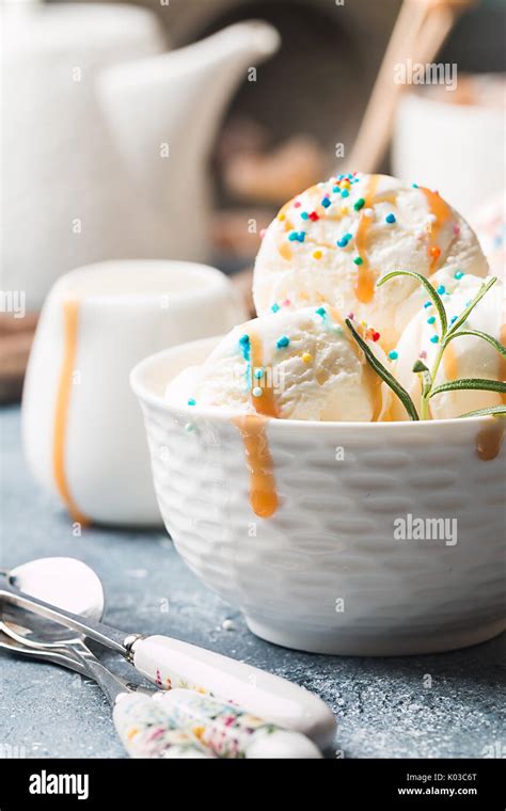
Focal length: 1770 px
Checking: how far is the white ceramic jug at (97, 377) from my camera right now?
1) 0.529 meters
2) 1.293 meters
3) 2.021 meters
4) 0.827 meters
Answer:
1)
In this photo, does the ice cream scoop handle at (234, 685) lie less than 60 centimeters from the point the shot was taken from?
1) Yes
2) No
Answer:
1)
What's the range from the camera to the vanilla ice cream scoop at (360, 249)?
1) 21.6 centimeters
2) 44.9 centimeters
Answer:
2)
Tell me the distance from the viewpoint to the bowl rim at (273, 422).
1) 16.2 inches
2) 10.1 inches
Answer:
1)
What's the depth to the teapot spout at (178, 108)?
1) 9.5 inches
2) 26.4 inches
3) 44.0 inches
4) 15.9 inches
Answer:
2)
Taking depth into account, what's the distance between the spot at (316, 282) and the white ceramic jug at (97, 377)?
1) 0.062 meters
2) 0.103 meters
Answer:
2)
